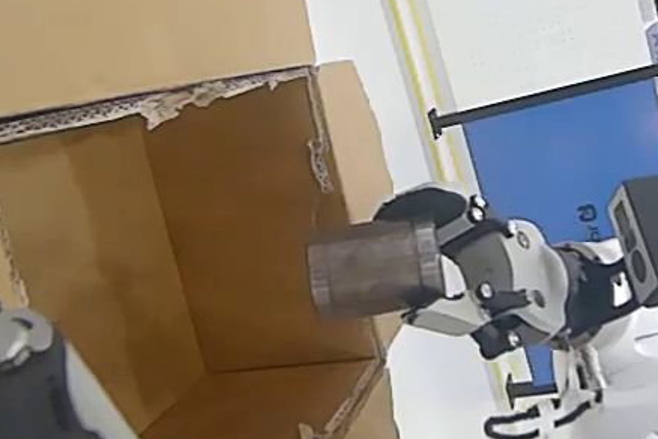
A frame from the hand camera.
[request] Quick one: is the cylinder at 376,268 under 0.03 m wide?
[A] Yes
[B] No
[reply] [B] No
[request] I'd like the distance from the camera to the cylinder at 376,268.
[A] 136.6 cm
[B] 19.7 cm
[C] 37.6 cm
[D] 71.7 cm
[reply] [C] 37.6 cm
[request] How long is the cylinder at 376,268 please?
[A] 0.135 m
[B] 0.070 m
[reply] [B] 0.070 m
